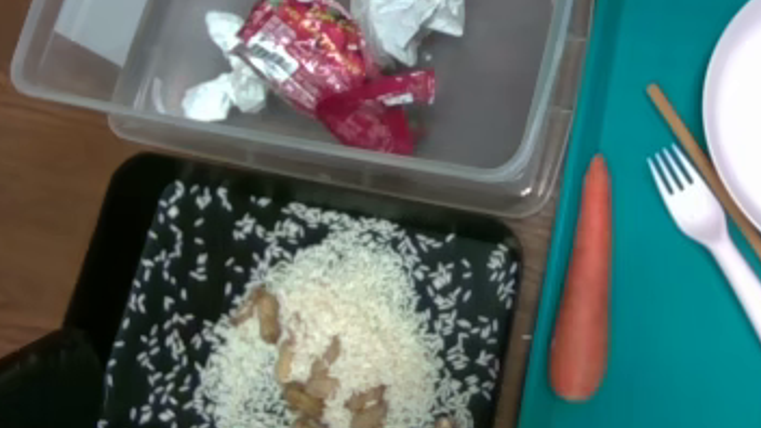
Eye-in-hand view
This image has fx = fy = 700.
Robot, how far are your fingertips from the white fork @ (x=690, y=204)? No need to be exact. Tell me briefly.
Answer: 0.32 m in a straight line.
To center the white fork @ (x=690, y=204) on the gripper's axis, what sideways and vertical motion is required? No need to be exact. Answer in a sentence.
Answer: To center the white fork @ (x=690, y=204) on the tool axis, the gripper moves 0.14 m to the right and 0.14 m down.
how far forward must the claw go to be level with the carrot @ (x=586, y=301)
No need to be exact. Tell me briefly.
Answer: 0.22 m or so.
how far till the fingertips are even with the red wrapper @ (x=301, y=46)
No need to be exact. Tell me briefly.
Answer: The red wrapper @ (x=301, y=46): 0.33 m.
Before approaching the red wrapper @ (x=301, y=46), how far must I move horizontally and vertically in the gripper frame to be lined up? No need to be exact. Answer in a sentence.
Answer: You'd move 0.08 m to the left and 0.07 m down.
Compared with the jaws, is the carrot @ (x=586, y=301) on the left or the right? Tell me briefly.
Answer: The carrot @ (x=586, y=301)? right.
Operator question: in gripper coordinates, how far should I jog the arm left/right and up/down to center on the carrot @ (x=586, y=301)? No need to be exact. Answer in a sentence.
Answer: Aligning the claw with the carrot @ (x=586, y=301) in the gripper's own frame takes 0.08 m to the right and 0.17 m down.
